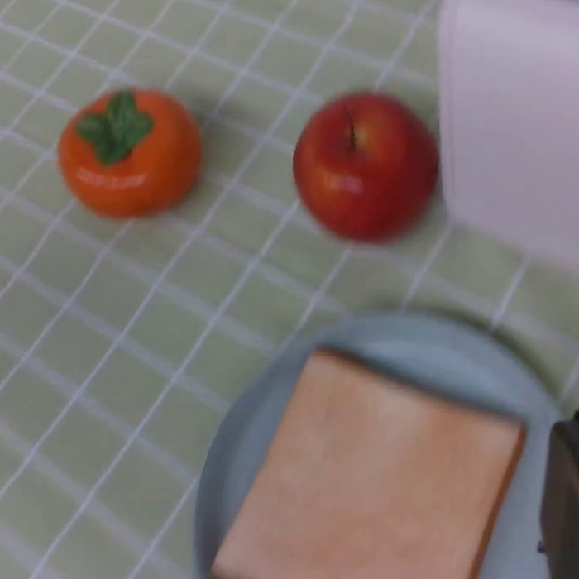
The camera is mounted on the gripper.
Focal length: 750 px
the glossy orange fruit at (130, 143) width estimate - 9 cm
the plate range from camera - 41 cm
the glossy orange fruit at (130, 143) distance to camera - 47 cm
